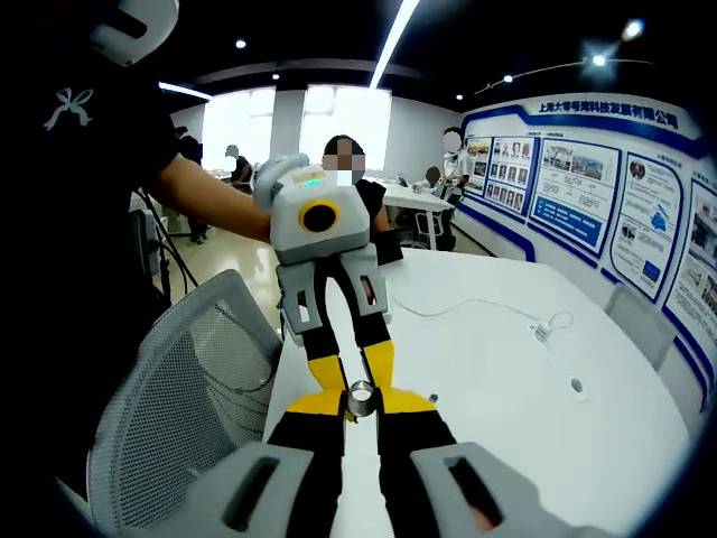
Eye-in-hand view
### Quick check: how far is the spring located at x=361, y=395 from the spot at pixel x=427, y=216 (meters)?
About 2.30 m.

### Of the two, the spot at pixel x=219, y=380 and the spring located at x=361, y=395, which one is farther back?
The spot at pixel x=219, y=380.

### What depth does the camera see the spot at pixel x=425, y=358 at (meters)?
About 0.40 m.

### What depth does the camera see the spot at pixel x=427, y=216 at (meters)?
About 2.22 m.

